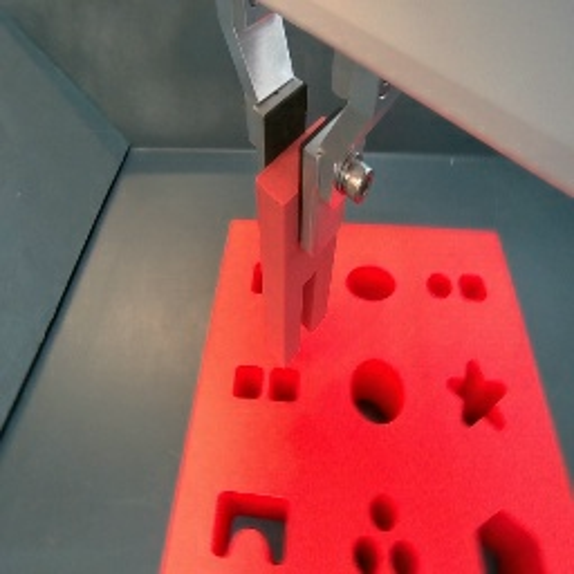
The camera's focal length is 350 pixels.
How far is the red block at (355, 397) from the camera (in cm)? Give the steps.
Real size ≈ 22.6 cm
Endpoints: (196, 397), (543, 397)
Apparent size = 543 − 196 = 347 px
Depth = focal length × real size ÷ apparent size = 350 × 22.6 ÷ 347 = 22.8 cm
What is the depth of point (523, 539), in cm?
19.4
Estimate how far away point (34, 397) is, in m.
0.290
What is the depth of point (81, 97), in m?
0.418
